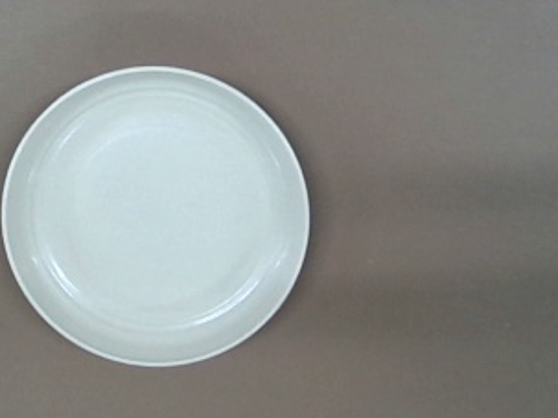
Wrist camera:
Locate a beige plate and estimate the distance from the camera (cm).
=> x=153, y=216, 47 centimetres
depth from camera for the spot at x=387, y=34
Reply in plain English.
=> Looking through the camera, the spot at x=387, y=34 is about 47 centimetres away.
What's the 3D distance the spot at x=463, y=150 to the spot at x=56, y=144? Reply in plain English.
=> Measured point to point, the spot at x=463, y=150 and the spot at x=56, y=144 are 27 centimetres apart.
